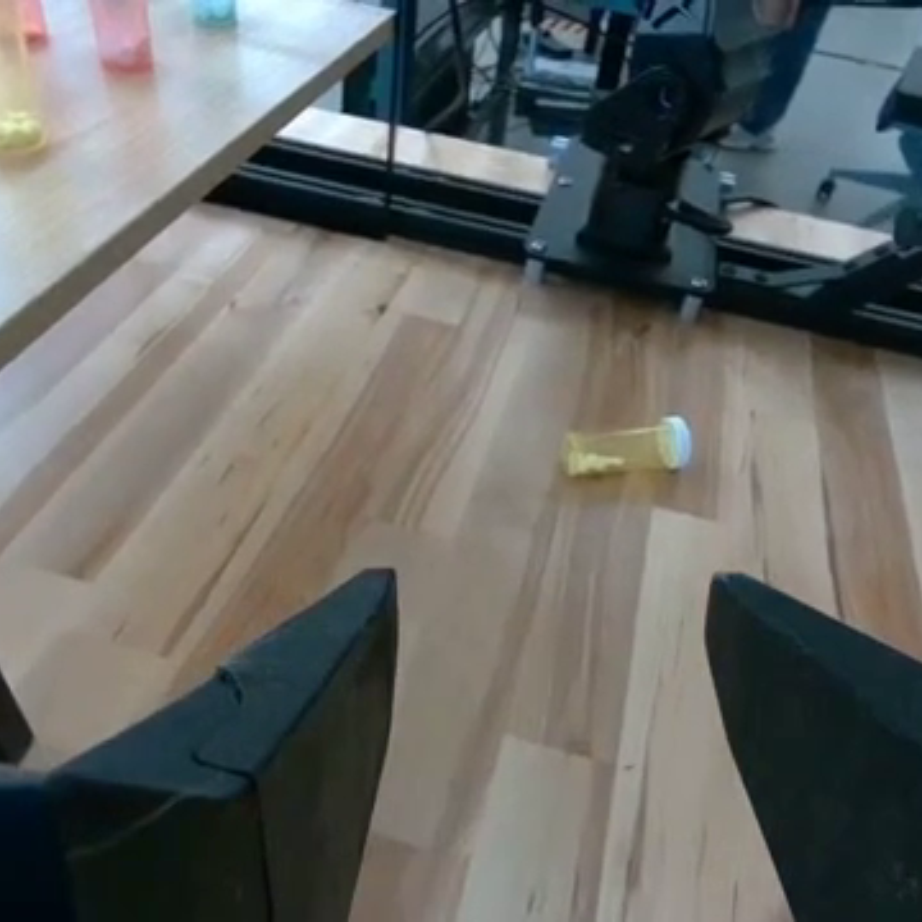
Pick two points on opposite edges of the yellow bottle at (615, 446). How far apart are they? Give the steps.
Physical span: about 6.3 cm
Endpoints: (561, 450), (689, 441)
Apparent span = sqrt((689 - 561)^2 + (450 - 441)^2) = 128 px
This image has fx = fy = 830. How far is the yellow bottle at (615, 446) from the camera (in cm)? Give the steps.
Distance = focal length * physical span / apparent span = 830 * 6.3 / 128 = 40.9 cm
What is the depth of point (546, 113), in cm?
236.6
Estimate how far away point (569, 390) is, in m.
0.46
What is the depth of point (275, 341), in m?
0.46
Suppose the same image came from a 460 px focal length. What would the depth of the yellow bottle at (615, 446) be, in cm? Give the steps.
Distance = focal length * physical span / apparent span = 460 * 6.3 / 128 = 22.6 cm
